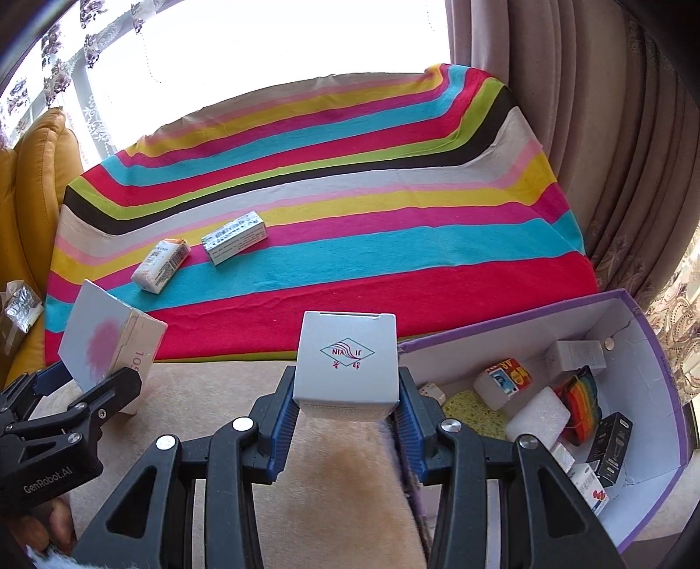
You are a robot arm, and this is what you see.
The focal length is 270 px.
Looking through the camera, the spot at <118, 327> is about 110 mm away.
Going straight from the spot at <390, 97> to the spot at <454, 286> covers 500 mm.
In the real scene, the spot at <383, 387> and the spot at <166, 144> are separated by 737 mm, point to point.
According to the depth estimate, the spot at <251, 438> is 72 mm from the camera.
